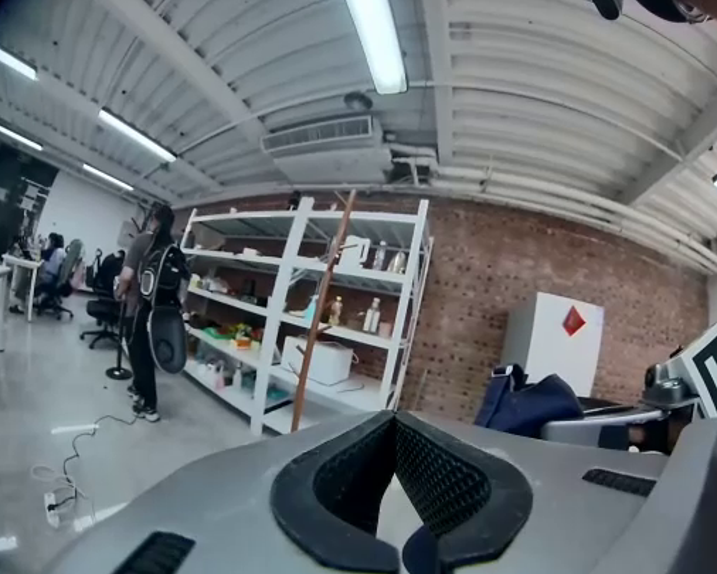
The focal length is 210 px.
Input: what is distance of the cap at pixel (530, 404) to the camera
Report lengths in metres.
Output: 0.14 metres
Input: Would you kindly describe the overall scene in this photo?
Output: This is a wide-angle view of an indoor workspace with a brick wall, a white ceiling and long strip lights. White shelves hold assorted bottles and other items, and a person wearing dark gear on their back stands to the left of them. A gripper with black textured jaws fills the bottom of the view, and people sit at desks in the background.
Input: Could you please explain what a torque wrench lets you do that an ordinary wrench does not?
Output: A torque wrench lets you tighten a fastener to a specific, controlled torque.
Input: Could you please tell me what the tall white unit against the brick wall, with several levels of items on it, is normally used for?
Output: Storing and organising items
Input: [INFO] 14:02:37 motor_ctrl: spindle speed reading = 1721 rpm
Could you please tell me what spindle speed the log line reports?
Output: The log line reports a spindle speed of 1721 rpm.
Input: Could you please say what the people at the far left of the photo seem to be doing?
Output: Sitting and working at desks
